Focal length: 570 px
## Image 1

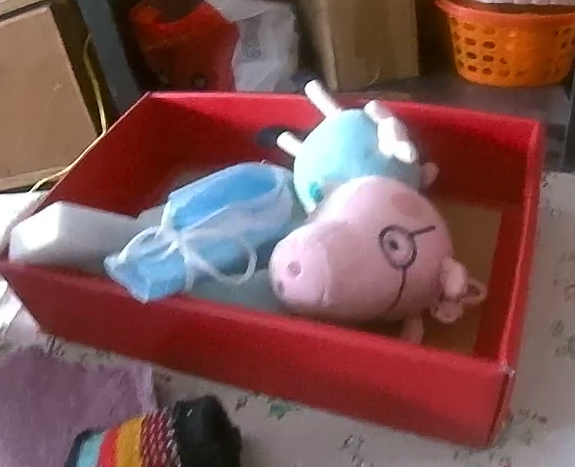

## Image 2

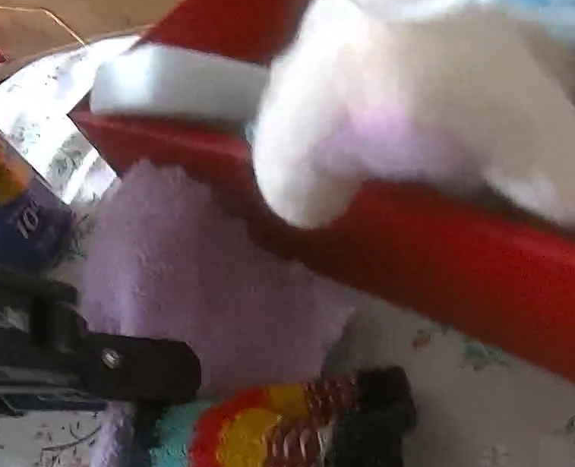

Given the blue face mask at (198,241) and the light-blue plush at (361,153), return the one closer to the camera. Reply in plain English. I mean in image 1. The blue face mask.
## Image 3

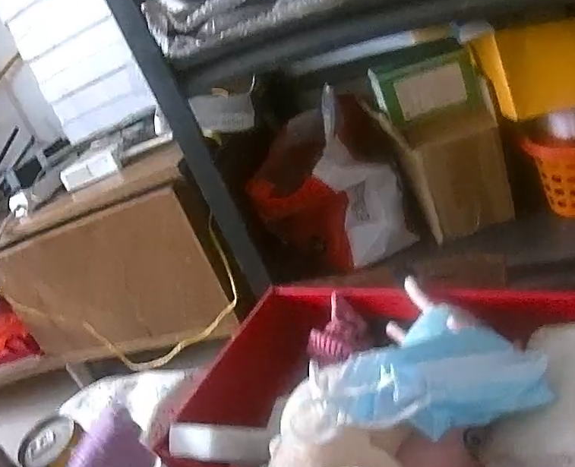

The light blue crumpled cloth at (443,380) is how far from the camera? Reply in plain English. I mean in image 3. The camera is 25.4 cm from the light blue crumpled cloth at (443,380).
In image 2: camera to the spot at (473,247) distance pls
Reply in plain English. It's about 13.6 cm away.
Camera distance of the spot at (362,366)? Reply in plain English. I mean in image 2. 18.9 cm or so.
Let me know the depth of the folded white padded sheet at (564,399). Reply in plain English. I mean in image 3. It's about 25.2 cm away.
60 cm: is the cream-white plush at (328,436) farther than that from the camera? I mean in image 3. no
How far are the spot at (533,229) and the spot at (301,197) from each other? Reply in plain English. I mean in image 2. My estimate is 5.4 cm.
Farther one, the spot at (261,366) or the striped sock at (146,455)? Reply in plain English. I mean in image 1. The more distant is the spot at (261,366).
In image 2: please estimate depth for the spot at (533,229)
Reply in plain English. It's roughly 12.3 cm from the lens.
